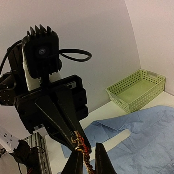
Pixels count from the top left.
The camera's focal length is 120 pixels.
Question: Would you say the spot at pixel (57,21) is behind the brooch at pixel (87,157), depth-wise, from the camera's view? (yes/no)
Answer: yes

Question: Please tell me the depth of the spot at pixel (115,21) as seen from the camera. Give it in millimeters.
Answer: It's about 595mm away.

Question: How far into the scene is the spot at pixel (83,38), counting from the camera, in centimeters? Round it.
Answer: The spot at pixel (83,38) sits about 57cm away.

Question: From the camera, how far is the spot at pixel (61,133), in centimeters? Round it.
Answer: Close to 12cm.

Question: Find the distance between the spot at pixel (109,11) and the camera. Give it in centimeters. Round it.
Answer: About 57cm from the camera.

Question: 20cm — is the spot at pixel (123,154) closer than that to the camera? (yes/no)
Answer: no

